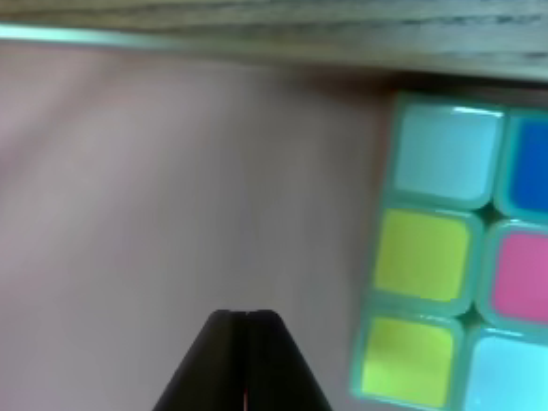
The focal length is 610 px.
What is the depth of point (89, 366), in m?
0.183
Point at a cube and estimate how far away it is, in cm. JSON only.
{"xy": [451, 134], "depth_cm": 10.6}
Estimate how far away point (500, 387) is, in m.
0.106
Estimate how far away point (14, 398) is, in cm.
18.7
